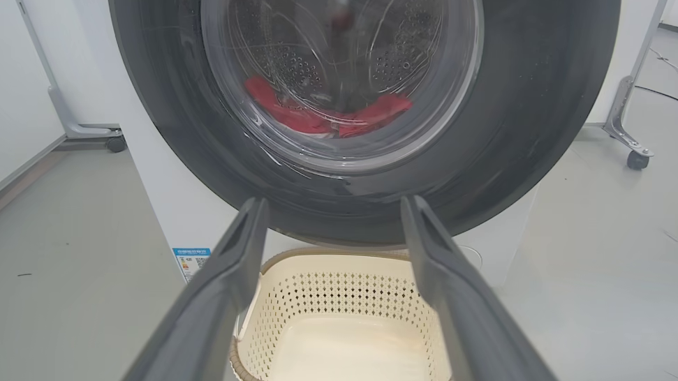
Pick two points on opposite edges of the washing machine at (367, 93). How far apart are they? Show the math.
True size ≈ 50.3 cm
Endpoints: (114, 93), (597, 93)
Apparent size = 597 - 114 = 483 px
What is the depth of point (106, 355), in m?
0.515
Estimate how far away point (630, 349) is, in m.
0.498
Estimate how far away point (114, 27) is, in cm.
35.2
